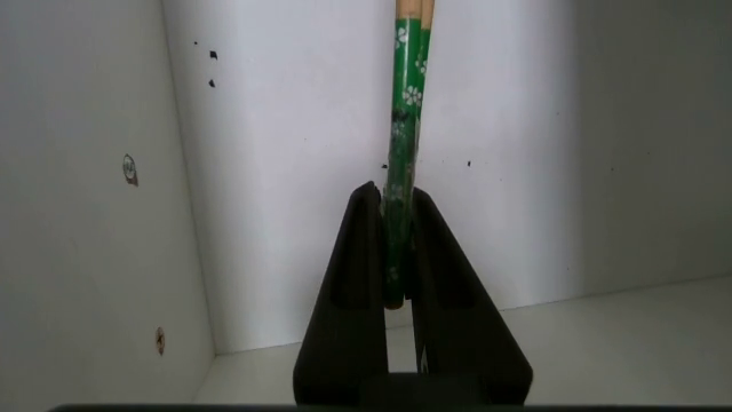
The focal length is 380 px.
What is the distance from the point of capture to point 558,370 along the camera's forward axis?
155 millimetres

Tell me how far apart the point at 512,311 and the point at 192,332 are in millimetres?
165

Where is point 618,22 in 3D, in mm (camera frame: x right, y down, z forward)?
(134, -96, 194)

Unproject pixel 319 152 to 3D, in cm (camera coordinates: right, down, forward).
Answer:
(-2.2, -2.7, 18.9)

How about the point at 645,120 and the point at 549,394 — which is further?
the point at 645,120

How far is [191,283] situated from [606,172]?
22.3 cm

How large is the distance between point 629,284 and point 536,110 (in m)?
0.116

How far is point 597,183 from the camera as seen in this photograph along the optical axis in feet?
0.672

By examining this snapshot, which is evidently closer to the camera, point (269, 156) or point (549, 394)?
point (549, 394)

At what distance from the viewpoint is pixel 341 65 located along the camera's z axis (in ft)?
0.605

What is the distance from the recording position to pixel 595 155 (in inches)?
7.99

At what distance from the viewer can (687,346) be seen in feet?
0.528

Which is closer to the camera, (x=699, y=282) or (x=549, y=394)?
(x=549, y=394)

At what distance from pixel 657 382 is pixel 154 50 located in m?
0.246

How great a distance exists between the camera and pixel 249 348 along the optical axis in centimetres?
19.5

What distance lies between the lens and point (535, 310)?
20.6 cm

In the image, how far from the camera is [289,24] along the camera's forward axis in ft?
0.589

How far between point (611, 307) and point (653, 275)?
1.59 inches

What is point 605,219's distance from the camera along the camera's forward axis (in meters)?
0.208

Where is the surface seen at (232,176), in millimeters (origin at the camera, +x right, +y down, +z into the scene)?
(-66, -14, 188)

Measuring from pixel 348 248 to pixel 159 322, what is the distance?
0.088m
